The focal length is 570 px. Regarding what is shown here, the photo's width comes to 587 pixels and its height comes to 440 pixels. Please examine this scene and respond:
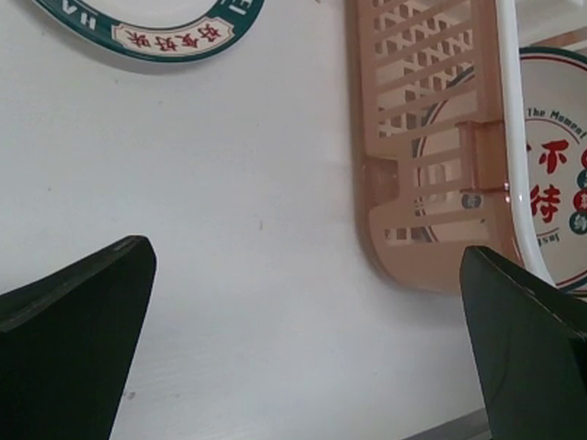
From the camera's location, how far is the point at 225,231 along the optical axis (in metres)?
0.394

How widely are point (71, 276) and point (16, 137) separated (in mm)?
227

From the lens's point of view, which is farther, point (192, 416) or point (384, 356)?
point (384, 356)

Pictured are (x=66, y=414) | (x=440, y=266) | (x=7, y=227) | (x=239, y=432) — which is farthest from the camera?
(x=440, y=266)

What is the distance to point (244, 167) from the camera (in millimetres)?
409

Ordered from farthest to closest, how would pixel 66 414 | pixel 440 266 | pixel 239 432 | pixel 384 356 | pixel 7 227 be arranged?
pixel 384 356
pixel 440 266
pixel 239 432
pixel 7 227
pixel 66 414

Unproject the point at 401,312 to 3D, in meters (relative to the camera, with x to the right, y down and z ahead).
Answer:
(0.097, 0.083, 0.510)

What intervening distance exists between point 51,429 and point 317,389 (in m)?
0.353

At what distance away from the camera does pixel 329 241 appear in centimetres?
45.8

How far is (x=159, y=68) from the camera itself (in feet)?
1.210

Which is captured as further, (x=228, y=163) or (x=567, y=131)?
(x=567, y=131)

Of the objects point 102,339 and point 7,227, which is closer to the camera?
point 102,339

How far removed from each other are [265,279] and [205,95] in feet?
0.446

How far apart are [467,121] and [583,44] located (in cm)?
34.7

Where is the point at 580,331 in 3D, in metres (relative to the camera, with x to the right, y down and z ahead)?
(0.043, 0.017, 0.085)

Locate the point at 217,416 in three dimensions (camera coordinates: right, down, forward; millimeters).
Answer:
(-49, 127, 380)

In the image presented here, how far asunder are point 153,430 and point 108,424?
23.9 centimetres

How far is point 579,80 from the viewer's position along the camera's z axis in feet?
1.348

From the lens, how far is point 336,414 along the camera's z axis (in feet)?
1.472

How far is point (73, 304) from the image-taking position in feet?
0.360

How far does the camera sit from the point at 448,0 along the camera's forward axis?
15.47 inches

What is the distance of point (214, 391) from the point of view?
1.246ft
